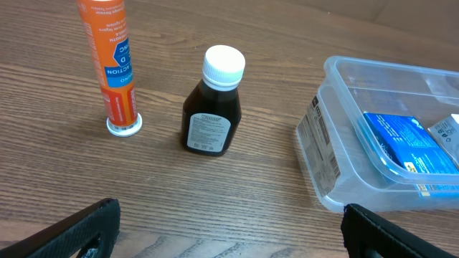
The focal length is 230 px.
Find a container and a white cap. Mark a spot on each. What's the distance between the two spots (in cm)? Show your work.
Container: pixel (356, 175), depth ≈ 17.3 cm
White cap: pixel (224, 65), depth ≈ 15.9 cm
Gap in the image plane ≈ 12.5 cm
Depth gap = 17.3 − 15.9 = 1.4 cm
Straight-line distance = √(gap in the image plane² + depth gap²) = √(12.5² + 1.4²) = 12.6 cm
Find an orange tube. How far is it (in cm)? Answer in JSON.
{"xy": [102, 13], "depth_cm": 14.0}
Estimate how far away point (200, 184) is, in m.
0.222
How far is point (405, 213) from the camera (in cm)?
25.4
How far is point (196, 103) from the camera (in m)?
0.189
